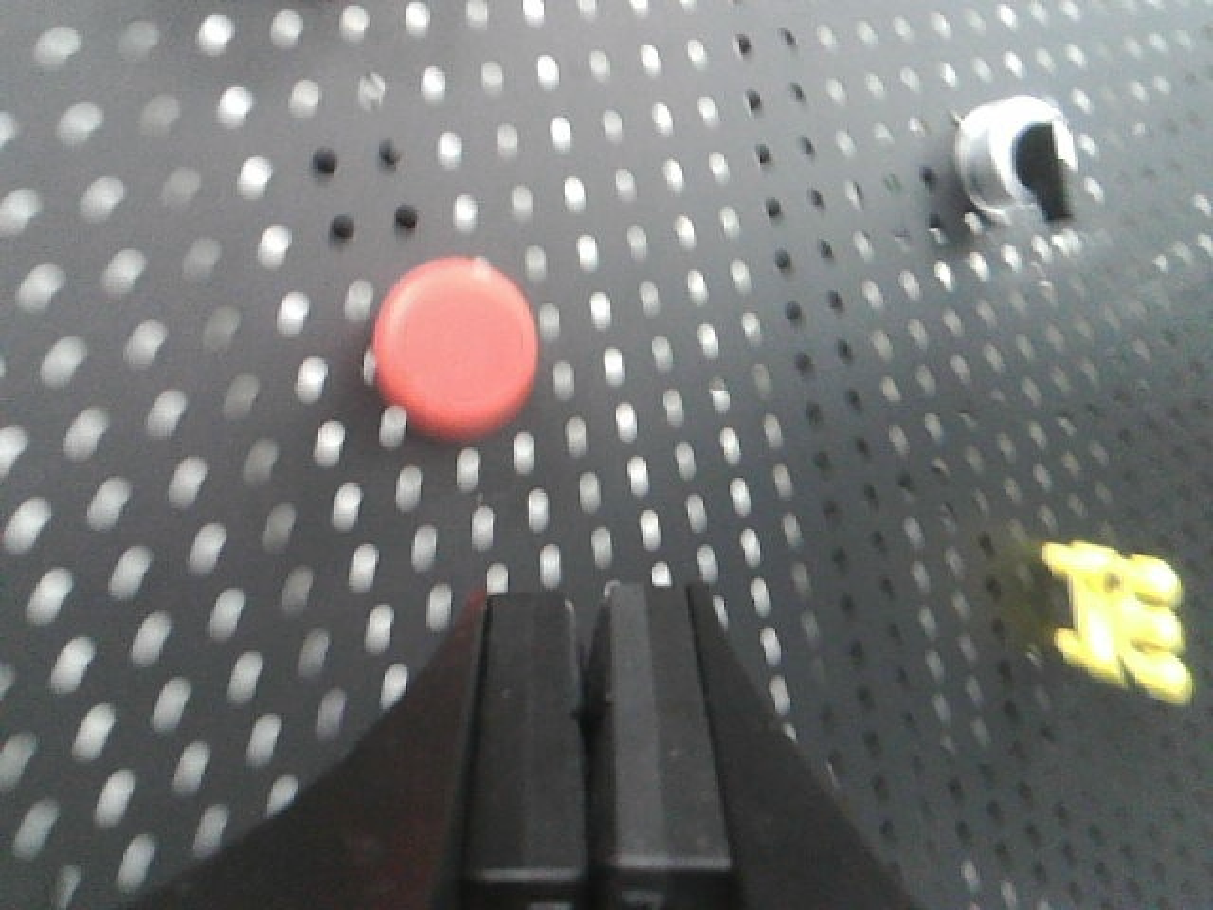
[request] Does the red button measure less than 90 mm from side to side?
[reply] yes
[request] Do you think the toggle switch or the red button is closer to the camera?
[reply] red button
